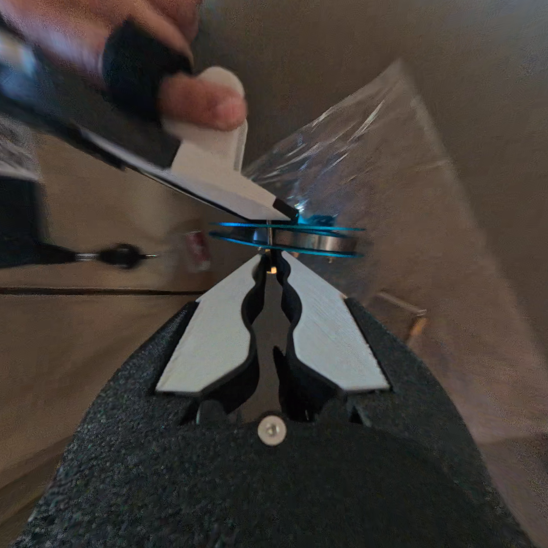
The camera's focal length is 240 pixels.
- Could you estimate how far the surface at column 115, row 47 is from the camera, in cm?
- It's about 9.1 cm away.
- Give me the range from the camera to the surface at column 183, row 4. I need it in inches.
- 4.5 in.
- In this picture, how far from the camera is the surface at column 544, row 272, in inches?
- 6.7 in or so.
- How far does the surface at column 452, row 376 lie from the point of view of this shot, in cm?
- About 19.2 cm.
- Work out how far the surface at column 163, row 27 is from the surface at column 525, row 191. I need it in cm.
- About 24.7 cm, straight-line.
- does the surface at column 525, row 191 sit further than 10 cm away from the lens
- Yes.
